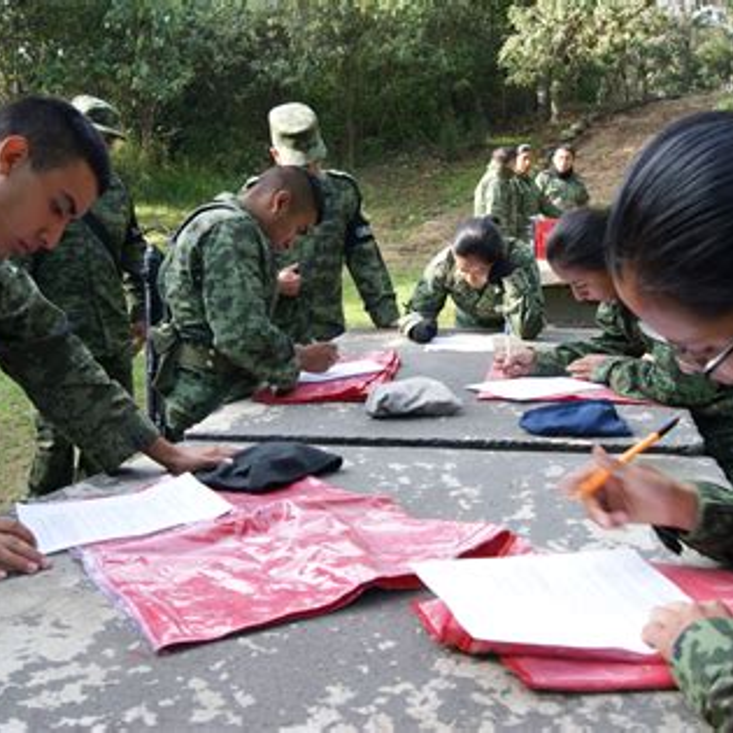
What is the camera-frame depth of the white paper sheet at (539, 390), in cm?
280.7
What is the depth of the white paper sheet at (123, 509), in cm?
179.6
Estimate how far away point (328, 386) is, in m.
2.81
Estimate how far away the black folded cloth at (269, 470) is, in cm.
199.4
